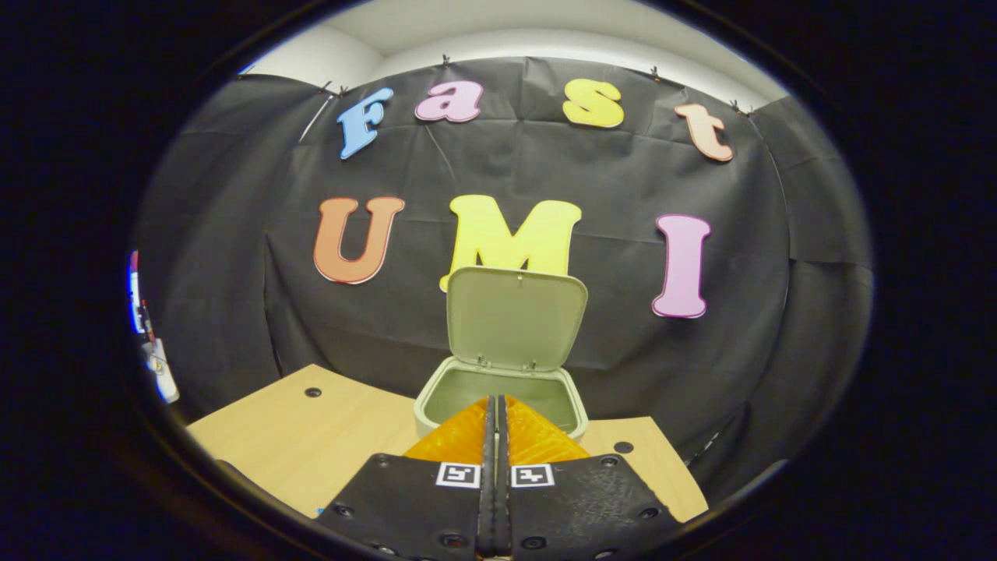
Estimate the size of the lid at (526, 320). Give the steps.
True span ≈ 20.4 cm
Opposite edges: (447, 310), (578, 327)
Span in pixels = √((578 − 447)² + (327 − 310)²) = 132 px
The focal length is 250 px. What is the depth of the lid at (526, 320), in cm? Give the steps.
Distance = focal length × true span ÷ span in pixels = 250 × 20.4 ÷ 132 = 38.6 cm
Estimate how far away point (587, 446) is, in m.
0.475
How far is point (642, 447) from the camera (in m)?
0.440
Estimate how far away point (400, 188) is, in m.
0.617
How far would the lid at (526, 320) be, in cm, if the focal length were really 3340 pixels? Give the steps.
Distance = focal length × true span ÷ span in pixels = 3340 × 20.4 ÷ 132 = 516.2 cm
